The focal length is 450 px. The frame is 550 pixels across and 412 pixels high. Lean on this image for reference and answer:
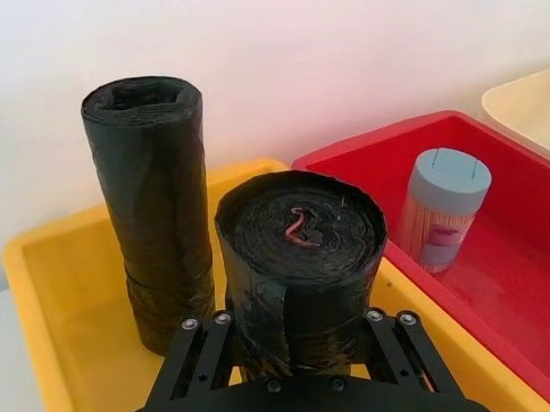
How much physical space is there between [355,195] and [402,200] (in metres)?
0.26

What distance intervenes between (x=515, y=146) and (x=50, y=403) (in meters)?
0.36

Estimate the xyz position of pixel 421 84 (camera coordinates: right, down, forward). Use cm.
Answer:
(13.7, -11.3, 42.0)

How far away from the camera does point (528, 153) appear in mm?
347

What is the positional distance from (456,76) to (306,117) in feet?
0.58

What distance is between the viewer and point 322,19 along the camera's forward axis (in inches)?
12.84

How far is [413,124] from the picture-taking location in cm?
37.9

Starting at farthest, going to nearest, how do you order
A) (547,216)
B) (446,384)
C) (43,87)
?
(547,216), (43,87), (446,384)

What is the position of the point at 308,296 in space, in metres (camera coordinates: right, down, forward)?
(0.009, 0.025, 0.122)

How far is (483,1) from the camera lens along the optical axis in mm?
402

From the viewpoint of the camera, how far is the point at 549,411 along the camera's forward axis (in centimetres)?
18.2

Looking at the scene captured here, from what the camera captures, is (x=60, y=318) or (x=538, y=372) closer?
(x=538, y=372)

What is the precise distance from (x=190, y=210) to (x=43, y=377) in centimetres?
9.6

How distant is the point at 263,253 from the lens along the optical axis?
0.13m

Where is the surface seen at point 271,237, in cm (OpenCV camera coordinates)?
(-0.1, 1.0, 13.9)

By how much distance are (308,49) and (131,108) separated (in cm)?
19.3

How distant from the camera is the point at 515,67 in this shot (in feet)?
1.59

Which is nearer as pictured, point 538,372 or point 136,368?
point 538,372

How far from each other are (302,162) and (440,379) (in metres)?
0.22

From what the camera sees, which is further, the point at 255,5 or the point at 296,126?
the point at 296,126

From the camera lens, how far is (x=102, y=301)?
0.30 metres

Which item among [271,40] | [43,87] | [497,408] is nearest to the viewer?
[497,408]

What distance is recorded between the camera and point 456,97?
1.509ft
